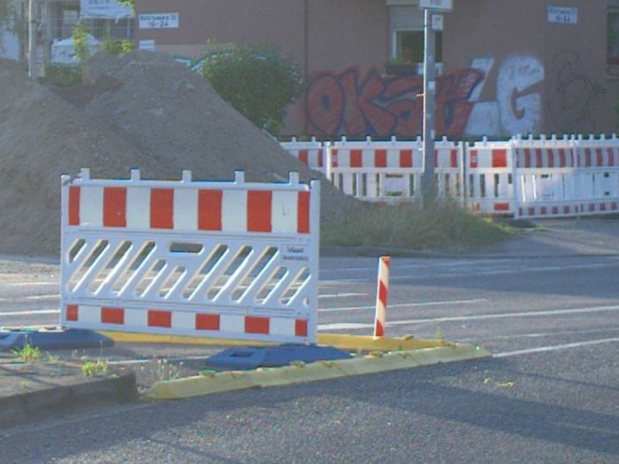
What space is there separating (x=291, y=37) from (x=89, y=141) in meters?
21.8

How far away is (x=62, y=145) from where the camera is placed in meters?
36.3

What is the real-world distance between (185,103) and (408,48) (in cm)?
1818

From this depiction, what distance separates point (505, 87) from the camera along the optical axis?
5487cm

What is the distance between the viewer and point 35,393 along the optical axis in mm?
14589

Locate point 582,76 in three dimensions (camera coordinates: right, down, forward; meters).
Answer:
(4.82, -2.73, 54.19)

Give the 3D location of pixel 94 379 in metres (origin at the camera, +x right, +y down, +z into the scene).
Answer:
(-1.08, 0.74, 15.35)

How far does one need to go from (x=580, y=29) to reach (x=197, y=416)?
1569 inches

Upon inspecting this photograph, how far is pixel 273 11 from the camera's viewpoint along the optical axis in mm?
57880

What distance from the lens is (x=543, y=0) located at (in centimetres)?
5432

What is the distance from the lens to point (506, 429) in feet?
47.9

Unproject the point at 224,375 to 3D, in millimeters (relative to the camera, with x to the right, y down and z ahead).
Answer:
(-443, 743, 15837)

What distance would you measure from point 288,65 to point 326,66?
2.36 ft

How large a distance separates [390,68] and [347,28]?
4.00 ft

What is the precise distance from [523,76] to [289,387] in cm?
3866

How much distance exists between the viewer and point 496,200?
4193 cm

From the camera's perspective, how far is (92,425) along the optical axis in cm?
1447

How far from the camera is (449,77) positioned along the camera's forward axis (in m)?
55.3
